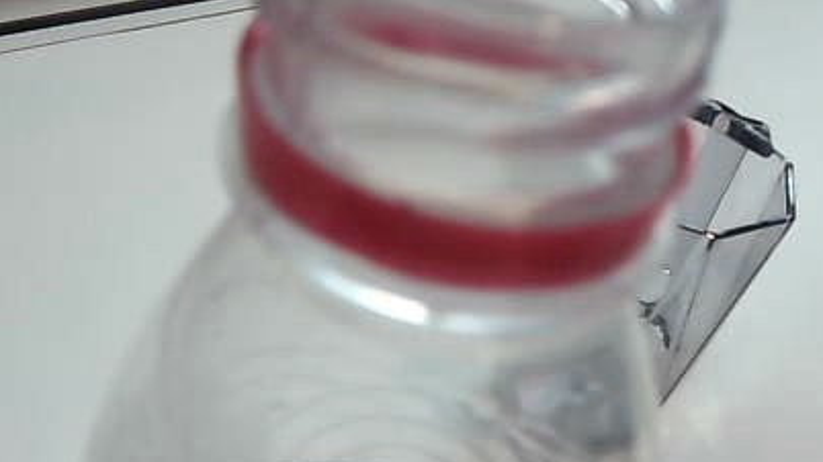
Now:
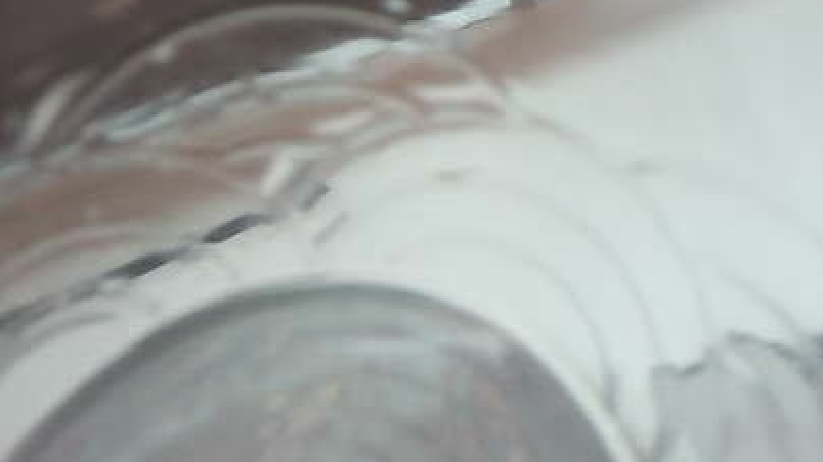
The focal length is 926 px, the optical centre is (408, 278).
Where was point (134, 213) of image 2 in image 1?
out of view
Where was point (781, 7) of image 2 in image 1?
out of view
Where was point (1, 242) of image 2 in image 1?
out of view
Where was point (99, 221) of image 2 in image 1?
out of view
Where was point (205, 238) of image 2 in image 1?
out of view
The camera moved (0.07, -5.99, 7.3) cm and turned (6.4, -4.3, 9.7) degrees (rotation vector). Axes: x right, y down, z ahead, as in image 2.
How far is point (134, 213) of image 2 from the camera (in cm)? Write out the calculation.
Match in image 1: out of view, so can't triangulate
Depth by eye ≈ 49.5 cm
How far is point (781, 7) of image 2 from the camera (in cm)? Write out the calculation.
Match in image 1: out of view, so can't triangulate
Depth by eye ≈ 76.2 cm
